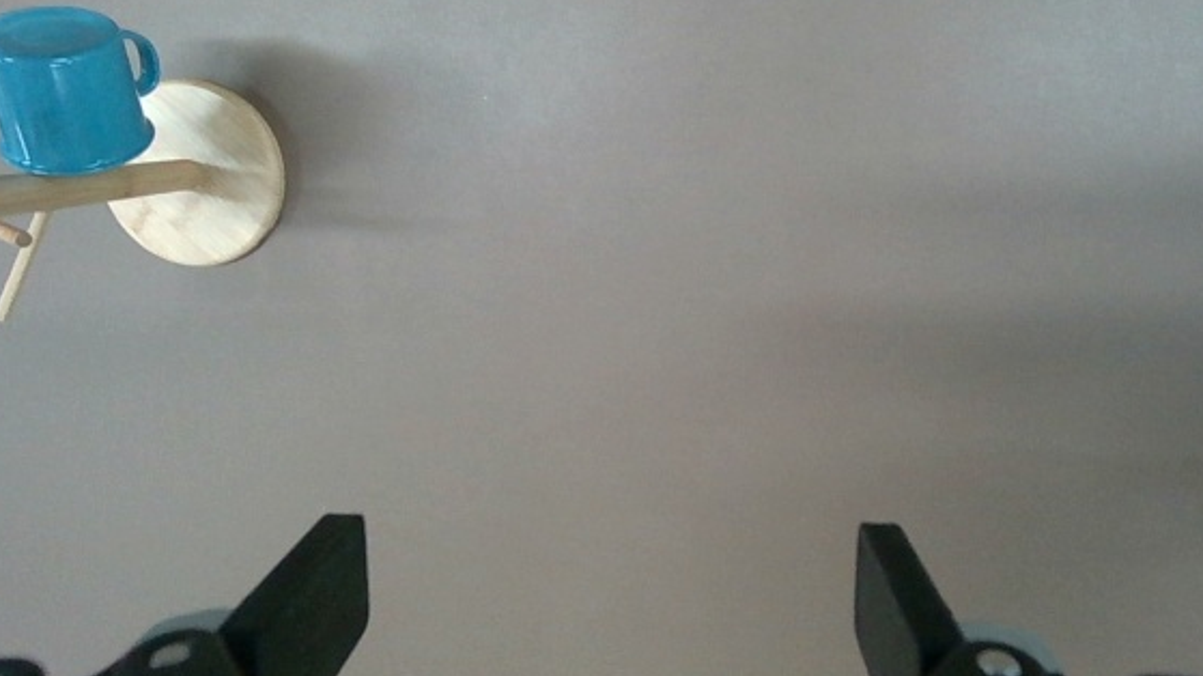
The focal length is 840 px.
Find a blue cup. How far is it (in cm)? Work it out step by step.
Pixel: (63, 85)
Opposite edges: (56, 7), (89, 171)
Apparent size = sqrt((89 - 56)^2 + (171 - 7)^2) = 167 px
Physical size ≈ 9.0 cm
Depth = focal length * physical size / apparent size = 840 * 9.0 / 167 = 45.3 cm
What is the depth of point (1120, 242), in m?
0.57
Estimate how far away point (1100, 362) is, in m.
0.58
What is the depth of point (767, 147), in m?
0.57
